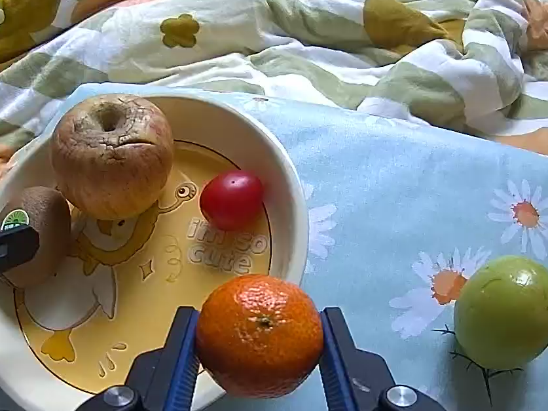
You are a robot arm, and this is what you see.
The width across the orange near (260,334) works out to 3.4 cm.
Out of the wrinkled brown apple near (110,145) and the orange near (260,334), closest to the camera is the orange.
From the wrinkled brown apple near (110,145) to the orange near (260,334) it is 12.9 cm.
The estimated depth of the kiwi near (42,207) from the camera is 20.8 cm.
